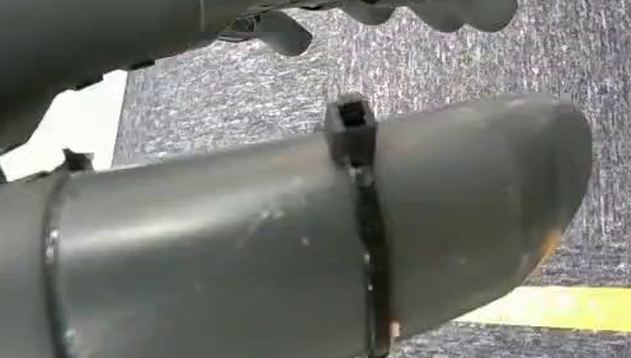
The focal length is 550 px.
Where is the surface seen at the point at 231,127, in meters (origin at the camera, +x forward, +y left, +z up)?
(1.019, 0.150, 0.095)

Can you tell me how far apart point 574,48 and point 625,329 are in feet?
1.064

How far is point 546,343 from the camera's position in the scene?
1.908ft

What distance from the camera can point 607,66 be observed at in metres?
0.588

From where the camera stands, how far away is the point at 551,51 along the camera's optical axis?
0.636m

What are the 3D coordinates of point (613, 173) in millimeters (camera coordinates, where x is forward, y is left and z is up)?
(564, -328, 6)

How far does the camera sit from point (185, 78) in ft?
3.760

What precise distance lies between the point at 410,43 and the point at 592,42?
10.27 inches

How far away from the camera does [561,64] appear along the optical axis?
0.624 meters

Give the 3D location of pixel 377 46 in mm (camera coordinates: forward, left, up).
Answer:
(821, -97, 203)

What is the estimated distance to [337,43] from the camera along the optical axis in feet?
2.889

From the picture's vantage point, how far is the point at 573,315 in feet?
1.862

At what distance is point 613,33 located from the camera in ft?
1.929

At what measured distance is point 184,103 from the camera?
1130 millimetres
